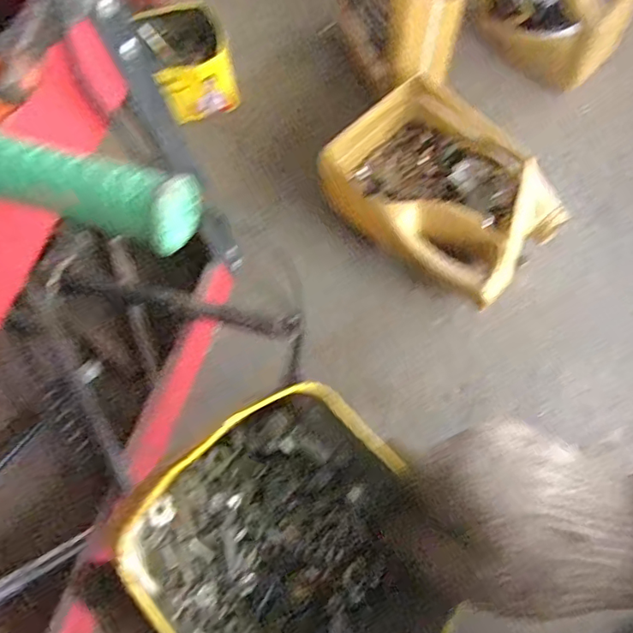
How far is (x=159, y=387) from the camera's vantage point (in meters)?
0.585

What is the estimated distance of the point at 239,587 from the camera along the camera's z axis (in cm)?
27.6

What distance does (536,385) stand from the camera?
2.144 ft

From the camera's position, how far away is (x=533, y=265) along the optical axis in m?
0.717

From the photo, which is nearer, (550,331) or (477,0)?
(550,331)

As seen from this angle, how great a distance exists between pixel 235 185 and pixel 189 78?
0.154 metres

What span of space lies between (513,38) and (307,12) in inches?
12.64

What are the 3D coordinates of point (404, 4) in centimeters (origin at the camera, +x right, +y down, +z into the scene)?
(11.6, -39.8, 70.6)

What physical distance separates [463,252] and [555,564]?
1.720ft

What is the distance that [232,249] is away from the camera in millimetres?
602

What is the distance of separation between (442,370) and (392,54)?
1.454 ft

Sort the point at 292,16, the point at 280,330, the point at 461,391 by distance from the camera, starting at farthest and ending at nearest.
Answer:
the point at 292,16 > the point at 461,391 > the point at 280,330

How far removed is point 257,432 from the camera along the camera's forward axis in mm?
285

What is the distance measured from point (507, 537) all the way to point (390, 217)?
51.3 centimetres

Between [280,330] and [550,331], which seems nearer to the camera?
[280,330]

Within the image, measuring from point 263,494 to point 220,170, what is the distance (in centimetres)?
65.9

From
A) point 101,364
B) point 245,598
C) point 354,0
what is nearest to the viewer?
point 245,598

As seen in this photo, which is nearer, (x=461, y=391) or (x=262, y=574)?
(x=262, y=574)

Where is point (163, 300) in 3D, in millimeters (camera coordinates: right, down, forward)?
(-159, -15, 574)

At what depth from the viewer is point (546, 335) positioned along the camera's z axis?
2.241ft

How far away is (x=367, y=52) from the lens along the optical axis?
809 mm

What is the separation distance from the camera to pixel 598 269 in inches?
27.54

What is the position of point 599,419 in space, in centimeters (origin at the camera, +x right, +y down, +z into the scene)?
(36.2, 13.1, 63.6)
